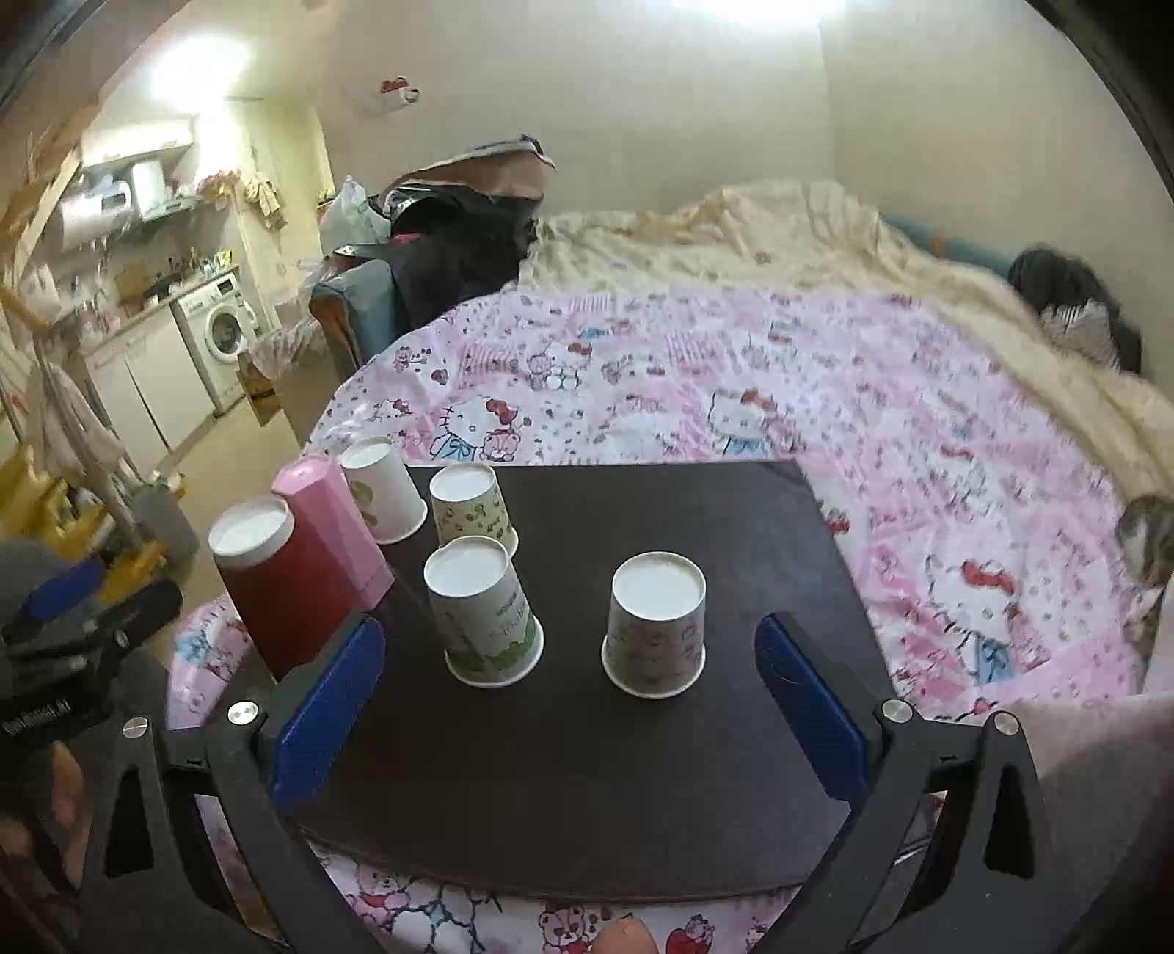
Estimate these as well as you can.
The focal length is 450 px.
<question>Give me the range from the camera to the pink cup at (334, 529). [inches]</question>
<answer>11.4 inches.</answer>
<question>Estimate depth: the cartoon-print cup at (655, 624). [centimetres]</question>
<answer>22.7 centimetres.</answer>
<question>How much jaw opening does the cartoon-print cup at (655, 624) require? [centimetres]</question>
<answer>5.6 centimetres.</answer>
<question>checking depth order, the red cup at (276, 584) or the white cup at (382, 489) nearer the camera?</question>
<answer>The red cup.</answer>
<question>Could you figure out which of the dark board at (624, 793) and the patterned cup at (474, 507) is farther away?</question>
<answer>The patterned cup.</answer>
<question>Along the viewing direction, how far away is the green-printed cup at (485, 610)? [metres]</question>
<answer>0.245 metres.</answer>
